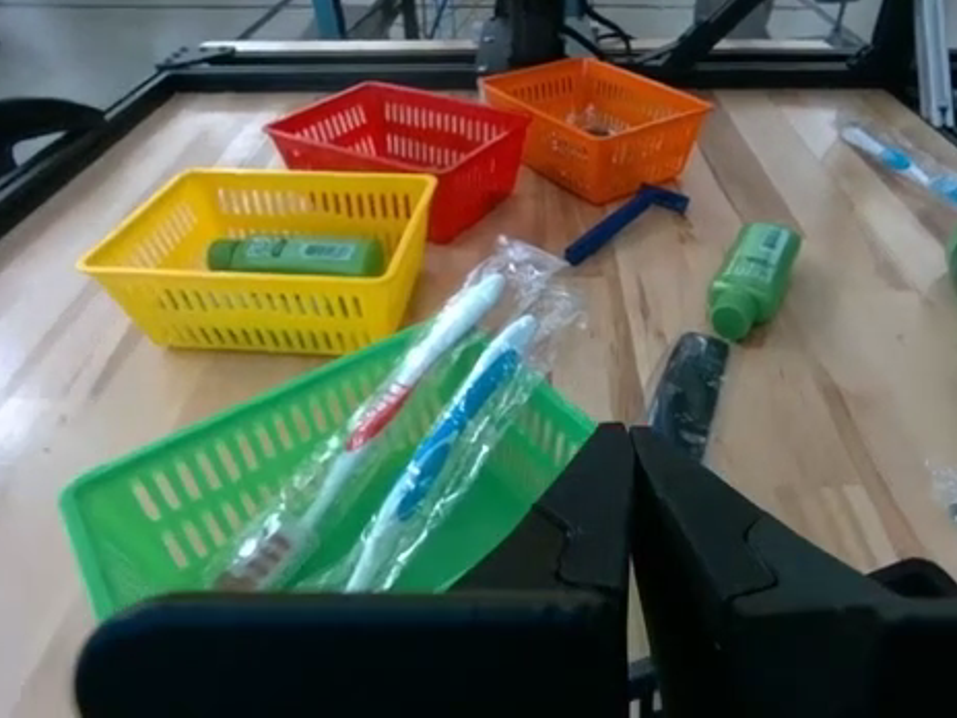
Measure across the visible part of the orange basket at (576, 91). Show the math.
True size ≈ 16.8 cm
Opposite edges: (481, 87), (683, 165)
Apparent size = √((683 - 481)² + (165 - 87)²) = 217 px
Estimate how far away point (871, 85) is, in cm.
69.5
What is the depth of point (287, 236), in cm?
39.2
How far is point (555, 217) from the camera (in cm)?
47.5
